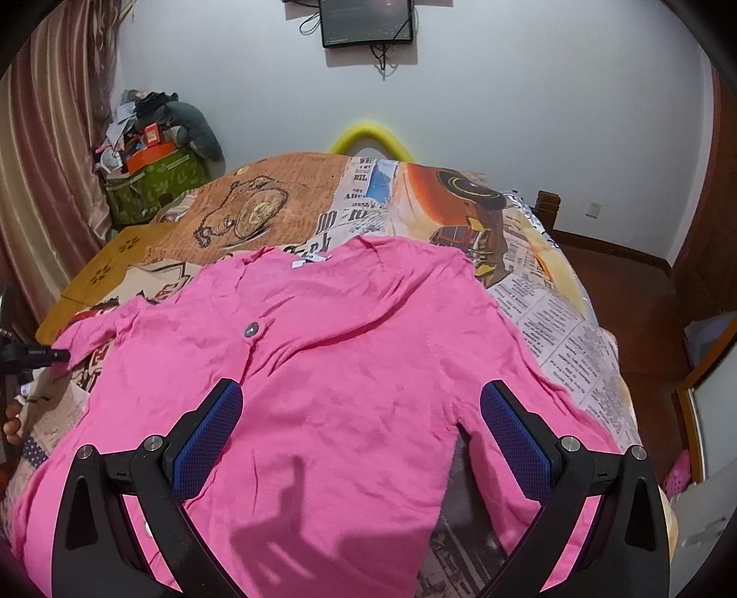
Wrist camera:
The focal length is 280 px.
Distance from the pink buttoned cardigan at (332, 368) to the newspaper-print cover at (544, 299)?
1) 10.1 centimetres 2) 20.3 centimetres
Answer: 2
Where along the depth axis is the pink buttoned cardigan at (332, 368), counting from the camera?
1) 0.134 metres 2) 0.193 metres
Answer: 2
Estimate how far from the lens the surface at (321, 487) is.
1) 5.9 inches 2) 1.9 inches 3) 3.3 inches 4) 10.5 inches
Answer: 1
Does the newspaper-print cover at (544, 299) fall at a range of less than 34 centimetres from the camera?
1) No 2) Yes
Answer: 2
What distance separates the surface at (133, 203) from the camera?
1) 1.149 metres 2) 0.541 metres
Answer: 1
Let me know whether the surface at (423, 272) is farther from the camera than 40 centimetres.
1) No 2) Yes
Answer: 1
